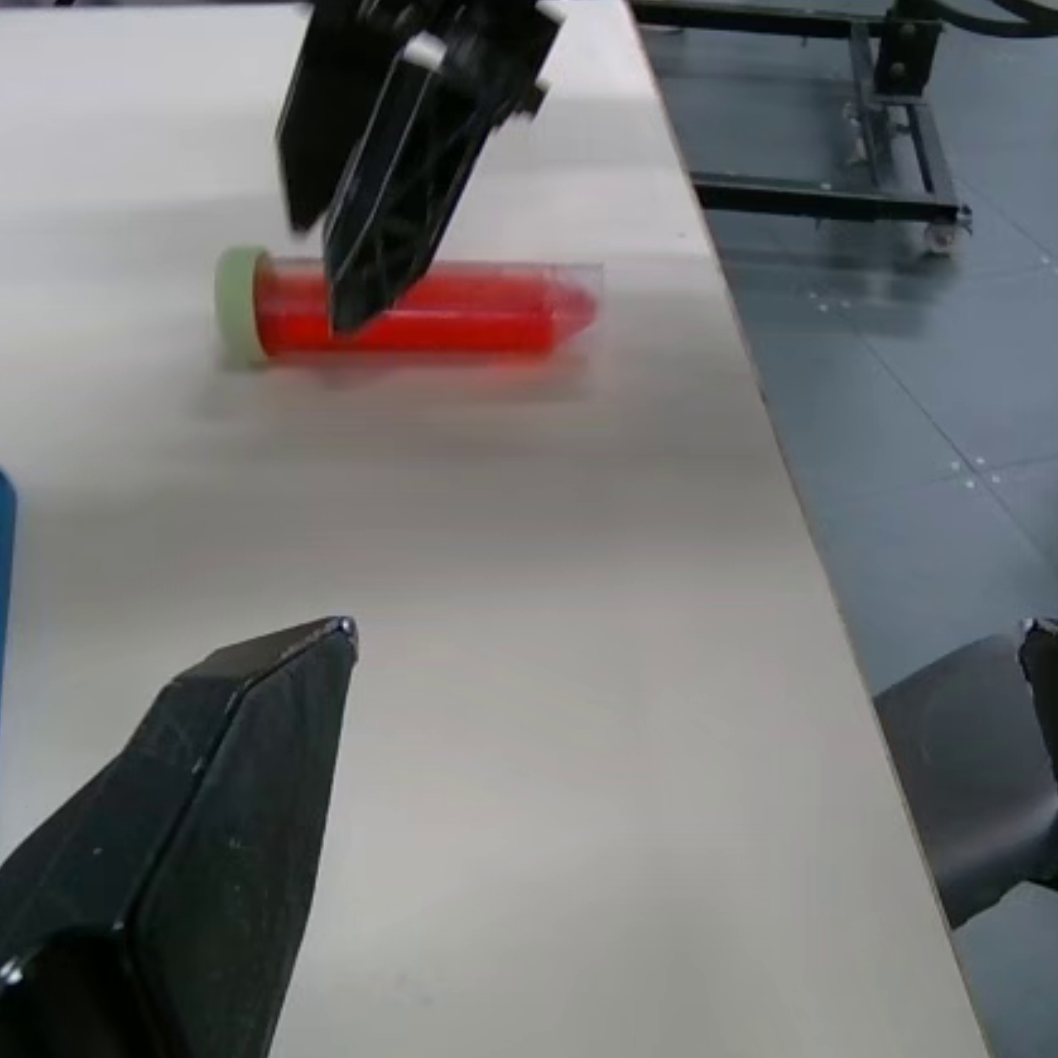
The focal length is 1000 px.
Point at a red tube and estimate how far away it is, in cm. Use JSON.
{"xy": [465, 306], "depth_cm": 30.1}
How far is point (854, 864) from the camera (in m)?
0.210
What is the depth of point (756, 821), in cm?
21.6
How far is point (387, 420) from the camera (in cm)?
30.2
